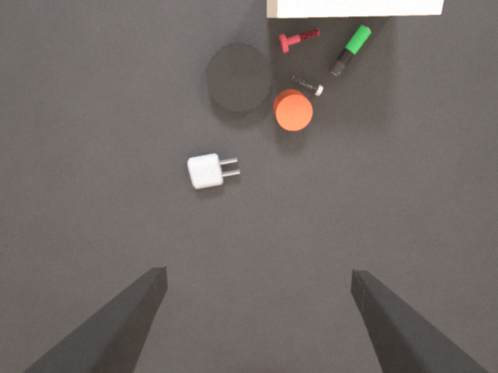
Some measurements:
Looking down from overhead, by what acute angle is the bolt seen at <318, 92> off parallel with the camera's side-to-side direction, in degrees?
25 deg

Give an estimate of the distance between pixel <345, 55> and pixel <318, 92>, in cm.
3.7 cm

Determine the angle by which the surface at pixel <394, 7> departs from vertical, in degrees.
90 deg

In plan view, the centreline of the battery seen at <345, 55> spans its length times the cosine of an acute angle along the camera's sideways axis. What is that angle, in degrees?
56 deg

